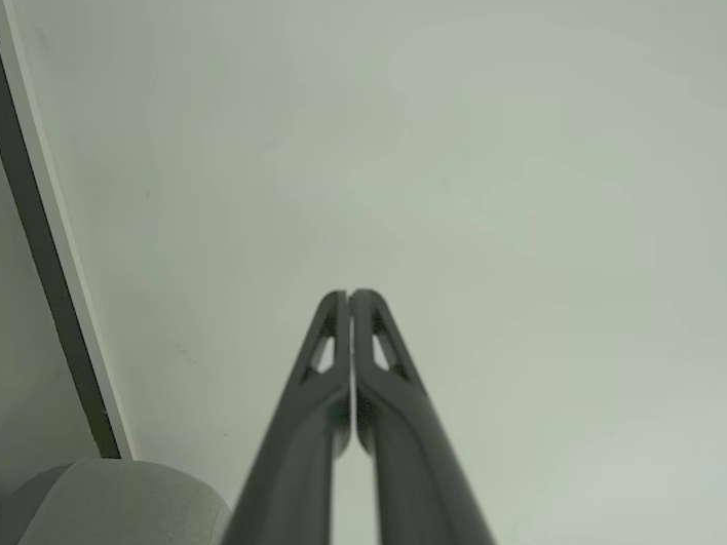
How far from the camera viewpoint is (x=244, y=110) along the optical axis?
0.631 metres

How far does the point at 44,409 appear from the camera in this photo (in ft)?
2.567

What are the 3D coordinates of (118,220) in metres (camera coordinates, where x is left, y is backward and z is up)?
(0.355, -0.709, 0.076)

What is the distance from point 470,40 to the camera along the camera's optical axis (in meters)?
0.594

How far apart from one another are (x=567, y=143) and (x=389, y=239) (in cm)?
26.5

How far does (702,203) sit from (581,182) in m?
0.173

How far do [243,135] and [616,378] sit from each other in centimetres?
70.7

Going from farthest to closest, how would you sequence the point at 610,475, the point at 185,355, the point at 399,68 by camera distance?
the point at 610,475 → the point at 185,355 → the point at 399,68

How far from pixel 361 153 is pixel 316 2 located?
187 millimetres

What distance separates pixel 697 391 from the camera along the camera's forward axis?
2.820 ft

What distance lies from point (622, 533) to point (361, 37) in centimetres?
109.6

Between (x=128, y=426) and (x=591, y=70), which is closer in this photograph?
(x=591, y=70)

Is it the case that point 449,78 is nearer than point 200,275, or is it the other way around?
point 449,78

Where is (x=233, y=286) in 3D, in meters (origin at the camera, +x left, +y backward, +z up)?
(0.199, -0.764, -0.022)

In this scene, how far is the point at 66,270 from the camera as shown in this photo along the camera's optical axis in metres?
0.734

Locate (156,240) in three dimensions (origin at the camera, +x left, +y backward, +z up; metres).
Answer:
(0.305, -0.726, 0.047)

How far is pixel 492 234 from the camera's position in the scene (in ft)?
2.364

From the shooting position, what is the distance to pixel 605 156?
0.663 m

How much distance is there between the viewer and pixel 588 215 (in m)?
0.705

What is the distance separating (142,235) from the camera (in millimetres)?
721

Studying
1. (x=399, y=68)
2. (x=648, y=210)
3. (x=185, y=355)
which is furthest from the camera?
(x=185, y=355)

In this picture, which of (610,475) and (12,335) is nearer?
(12,335)

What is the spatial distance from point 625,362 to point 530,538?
19.04 inches
